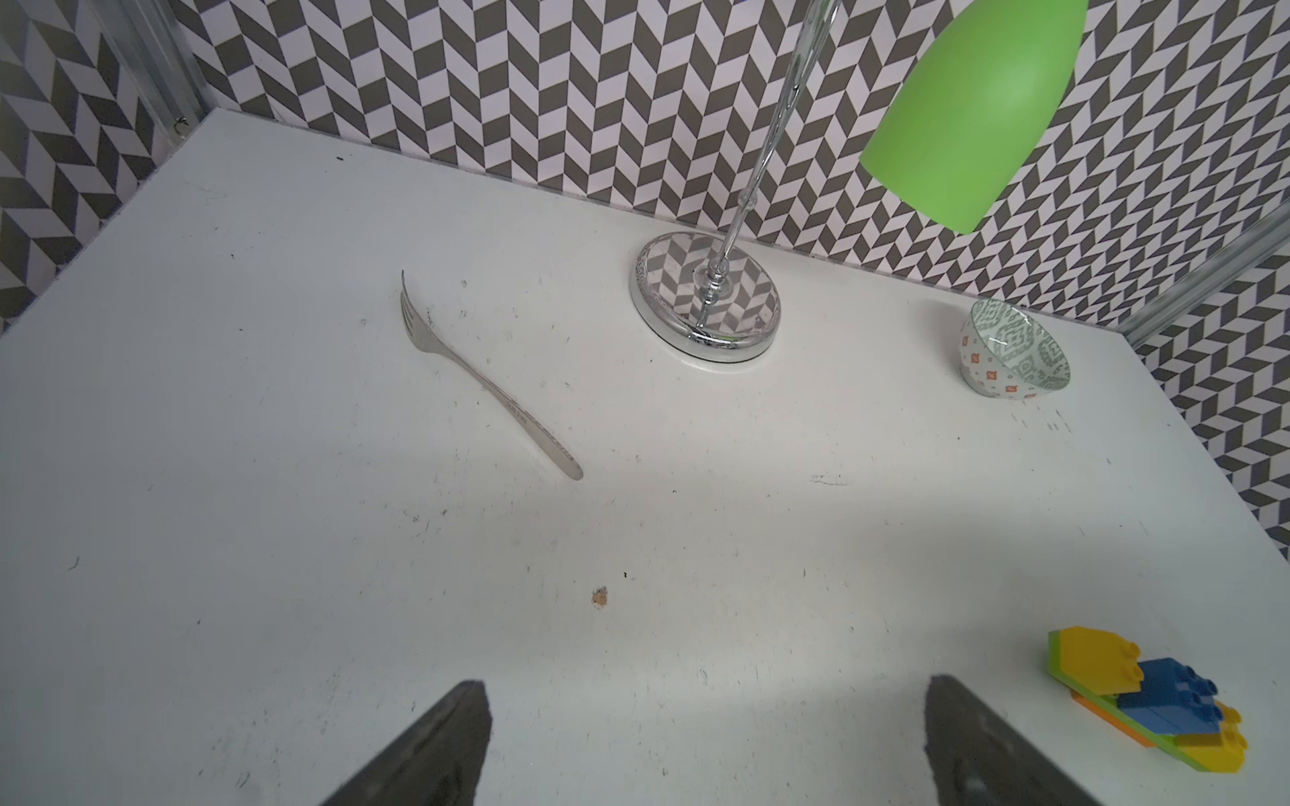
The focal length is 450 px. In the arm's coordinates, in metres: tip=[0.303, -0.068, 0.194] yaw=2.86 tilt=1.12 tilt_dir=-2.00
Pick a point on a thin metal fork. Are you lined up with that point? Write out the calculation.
Thin metal fork: pixel (427, 342)
Where the gripper would land if lowered straight down: (580, 738)
Gap right in the picture ≈ -0.134 m
Gap up in the picture ≈ 0.214 m
Picture right, in the arm's axes = (cos(yaw), sin(yaw)) = (cos(2.86), sin(2.86)) = (-0.961, 0.278)
Picture up, in the arm's axes = (-sin(yaw), cos(yaw)) = (-0.278, -0.961)
Move = gap right × picture right + gap up × picture up = -0.134 × (-0.961, 0.278) + 0.214 × (-0.278, -0.961) = (0.069, -0.243) m
Goal = tip + move = (0.303, -0.068) + (0.069, -0.243) = (0.372, -0.311) m
Distance to move = √(0.069² + (-0.243)²) = 0.253 m
Lined up (within 0.02 m)? 0.253 ≥ 0.02, so no
